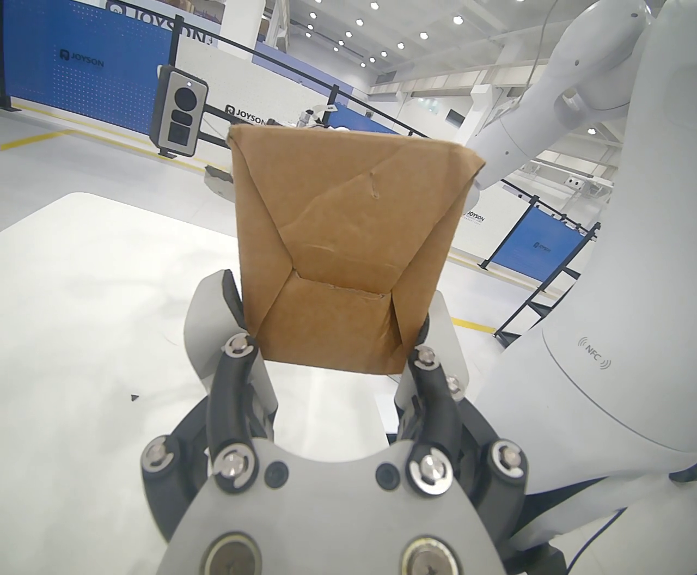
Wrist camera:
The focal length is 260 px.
Estimate the distance between the camera and pixel <407, 110>. (Unit: m) Answer in JSON.
Answer: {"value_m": 5.17}
Is pixel <556, 99> at less than 0.8 m from the camera? Answer in JSON.
Answer: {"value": true}
Which is closer to where the photo was taken from, pixel <413, 396> or pixel <83, 108>? Answer in JSON.
Answer: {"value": "pixel <413, 396>"}
Can you tell how far pixel <311, 163> is from the camera? (Unit: m) Answer in JSON.
Answer: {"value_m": 0.08}
What's the distance to pixel <295, 87> from the camera position? (Unit: m) Answer in JSON.
Answer: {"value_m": 2.33}
How far away from the viewer does pixel <292, 100> sit? (Unit: m) Answer in JSON.
Answer: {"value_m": 2.39}
